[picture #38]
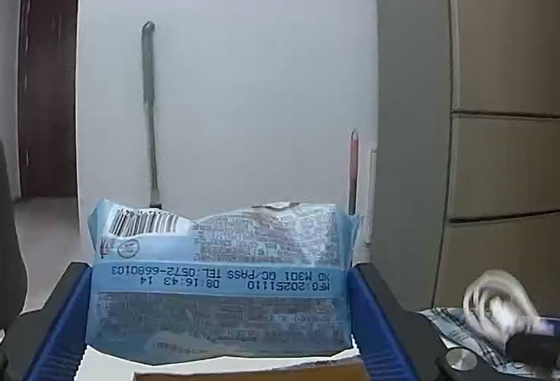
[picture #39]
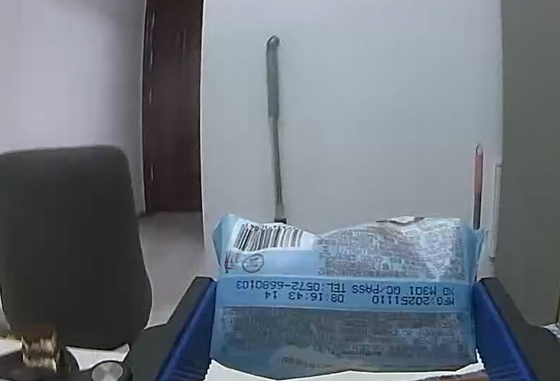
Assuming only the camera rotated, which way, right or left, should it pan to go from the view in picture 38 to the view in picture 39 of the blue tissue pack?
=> left
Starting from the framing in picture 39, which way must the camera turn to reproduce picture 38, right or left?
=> right
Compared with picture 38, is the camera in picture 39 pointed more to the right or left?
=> left
